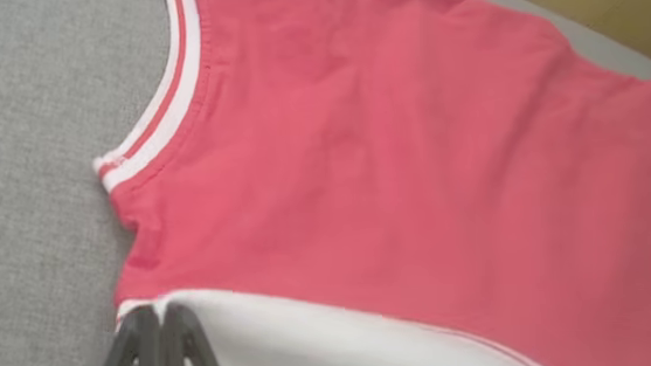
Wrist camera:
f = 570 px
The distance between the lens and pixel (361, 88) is 30.7 cm.
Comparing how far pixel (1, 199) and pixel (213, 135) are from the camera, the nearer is pixel (1, 199).
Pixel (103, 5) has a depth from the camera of 26.6 cm.
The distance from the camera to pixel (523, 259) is 28.6 cm.
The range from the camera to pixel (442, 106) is 33.1 cm.
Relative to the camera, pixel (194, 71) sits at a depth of 26.3 cm.
